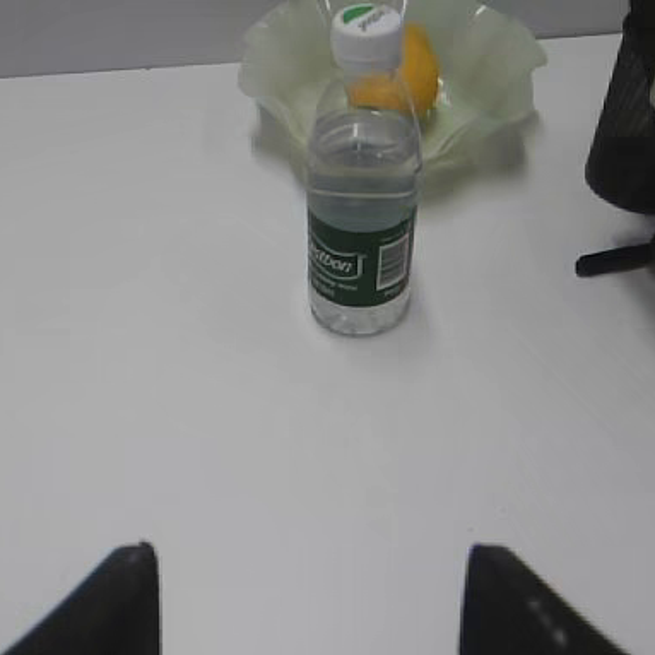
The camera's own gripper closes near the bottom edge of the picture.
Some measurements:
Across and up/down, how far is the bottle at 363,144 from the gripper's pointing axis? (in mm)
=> right: 30, up: 38
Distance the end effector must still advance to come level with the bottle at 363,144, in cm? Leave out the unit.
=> 31.3
